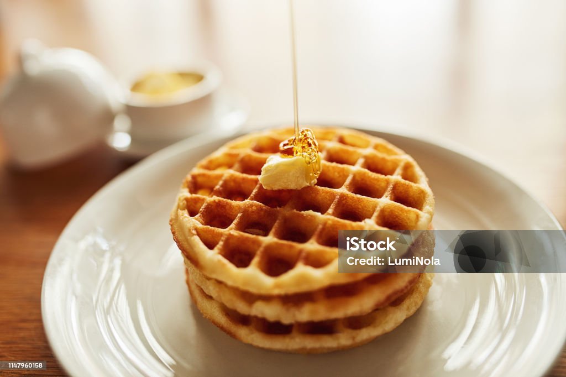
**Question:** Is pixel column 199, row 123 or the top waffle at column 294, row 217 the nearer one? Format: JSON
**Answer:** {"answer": "top waffle at column 294, row 217"}

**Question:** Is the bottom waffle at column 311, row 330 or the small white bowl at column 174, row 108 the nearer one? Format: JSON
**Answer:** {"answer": "bottom waffle"}

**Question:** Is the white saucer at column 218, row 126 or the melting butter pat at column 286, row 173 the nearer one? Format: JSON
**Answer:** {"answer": "melting butter pat"}

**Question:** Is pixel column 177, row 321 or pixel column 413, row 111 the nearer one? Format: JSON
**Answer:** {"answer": "pixel column 177, row 321"}

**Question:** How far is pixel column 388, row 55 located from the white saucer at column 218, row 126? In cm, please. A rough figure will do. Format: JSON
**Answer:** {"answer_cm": 17}

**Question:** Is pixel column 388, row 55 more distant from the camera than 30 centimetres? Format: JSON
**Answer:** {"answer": true}

